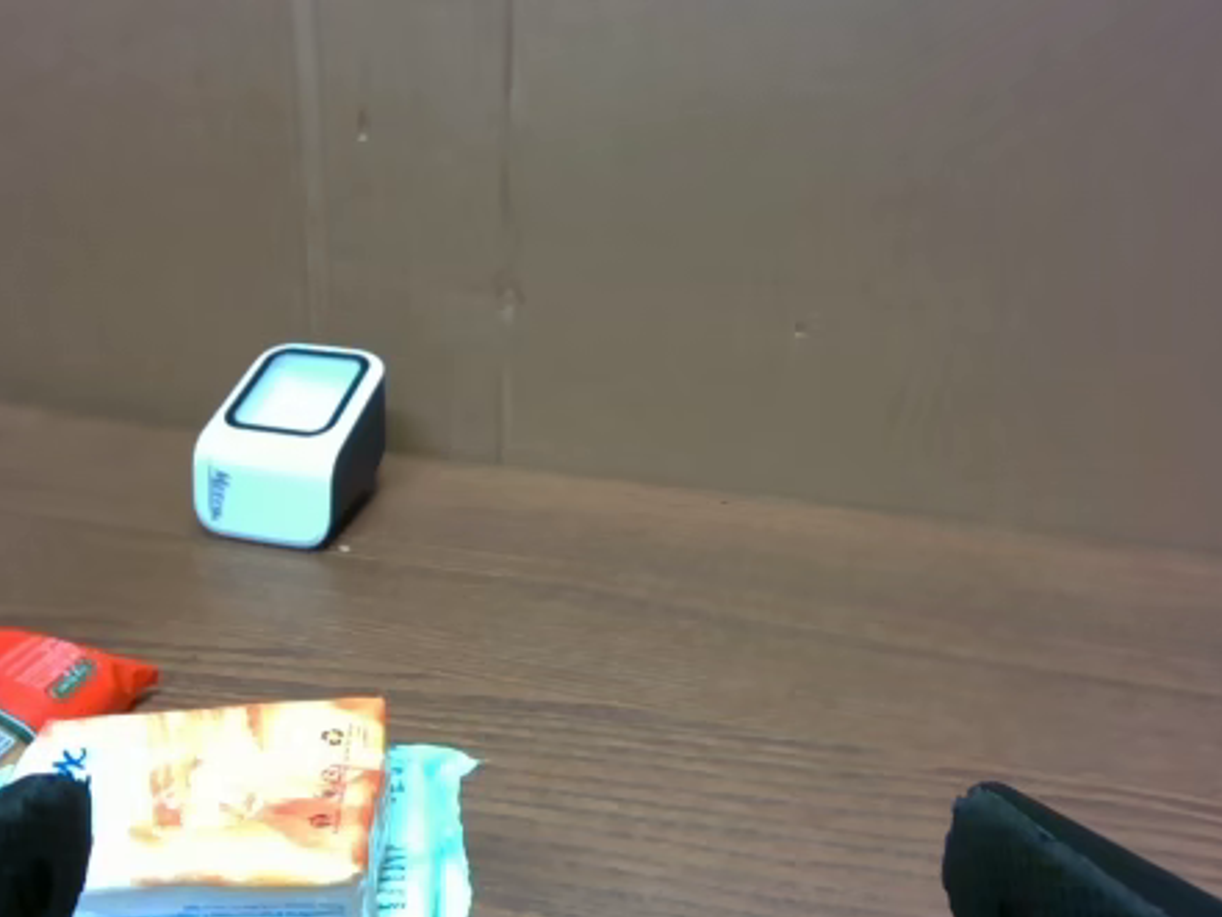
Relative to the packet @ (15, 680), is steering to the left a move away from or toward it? Toward.
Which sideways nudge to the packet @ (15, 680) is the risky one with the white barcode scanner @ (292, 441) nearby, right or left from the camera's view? Right.
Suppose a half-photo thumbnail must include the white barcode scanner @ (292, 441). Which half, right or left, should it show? Left.
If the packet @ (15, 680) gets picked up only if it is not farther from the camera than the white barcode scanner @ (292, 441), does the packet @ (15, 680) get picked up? Yes.
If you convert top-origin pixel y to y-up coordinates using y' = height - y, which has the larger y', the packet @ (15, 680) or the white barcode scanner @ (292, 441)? The white barcode scanner.
